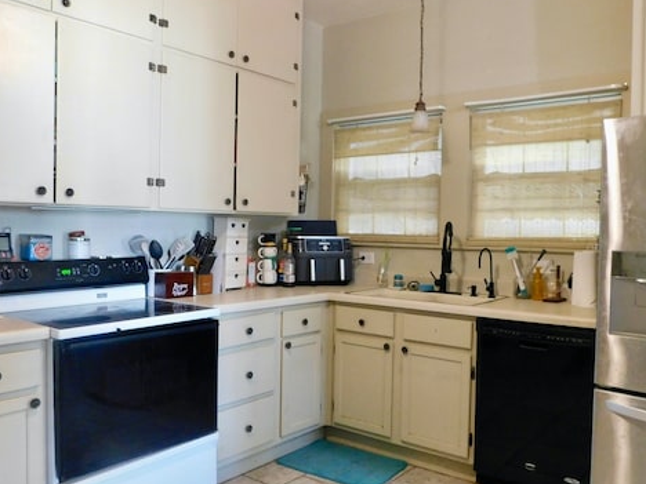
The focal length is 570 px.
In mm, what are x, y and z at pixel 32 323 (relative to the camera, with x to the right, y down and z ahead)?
(-1077, 303, 2156)

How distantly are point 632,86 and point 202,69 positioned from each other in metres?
2.13

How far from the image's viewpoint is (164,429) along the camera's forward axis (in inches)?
94.8

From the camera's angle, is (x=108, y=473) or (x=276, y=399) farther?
(x=276, y=399)

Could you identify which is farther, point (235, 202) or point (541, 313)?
point (235, 202)

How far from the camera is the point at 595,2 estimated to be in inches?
118

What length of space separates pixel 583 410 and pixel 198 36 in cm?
261

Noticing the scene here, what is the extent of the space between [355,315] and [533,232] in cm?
113

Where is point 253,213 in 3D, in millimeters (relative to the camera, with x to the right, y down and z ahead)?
(-411, -172, 3390)

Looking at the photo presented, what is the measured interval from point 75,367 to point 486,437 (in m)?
1.87

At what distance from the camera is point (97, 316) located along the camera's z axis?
2.35 m

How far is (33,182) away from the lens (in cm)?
241

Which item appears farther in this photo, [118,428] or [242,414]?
[242,414]

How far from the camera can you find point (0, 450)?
199 centimetres

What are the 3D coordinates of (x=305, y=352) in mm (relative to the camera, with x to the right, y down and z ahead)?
(-95, 625, 3200)

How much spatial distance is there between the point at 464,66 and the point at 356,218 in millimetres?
1231

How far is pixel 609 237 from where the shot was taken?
2.09 meters

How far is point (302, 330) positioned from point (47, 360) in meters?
1.40

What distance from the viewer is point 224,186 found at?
319cm

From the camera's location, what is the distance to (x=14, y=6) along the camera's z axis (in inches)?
91.3

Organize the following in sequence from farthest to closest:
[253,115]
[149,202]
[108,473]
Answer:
1. [253,115]
2. [149,202]
3. [108,473]

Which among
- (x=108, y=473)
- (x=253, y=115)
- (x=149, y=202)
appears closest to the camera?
(x=108, y=473)

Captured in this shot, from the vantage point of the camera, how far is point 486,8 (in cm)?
338
